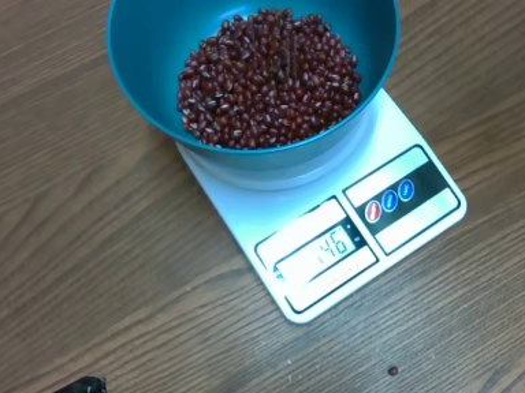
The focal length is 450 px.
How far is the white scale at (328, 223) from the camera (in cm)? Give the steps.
Real span ≈ 15.1 cm
Opposite edges: (236, 238), (412, 125)
Span in pixels = √((412 − 236)² + (238 − 125)²) = 209 px
Distance from the camera = focal length × real span / span in pixels = 450 × 15.1 / 209 = 32.5 cm
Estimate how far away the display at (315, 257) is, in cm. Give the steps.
Real span ≈ 5.1 cm
Opposite edges: (285, 278), (347, 236)
Span in pixels = √((347 − 285)² + (278 − 236)²) = 75 px
Distance from the camera = focal length × real span / span in pixels = 450 × 5.1 / 75 = 30.6 cm
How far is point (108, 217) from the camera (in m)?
0.328
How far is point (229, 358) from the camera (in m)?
0.302
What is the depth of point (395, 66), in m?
0.365
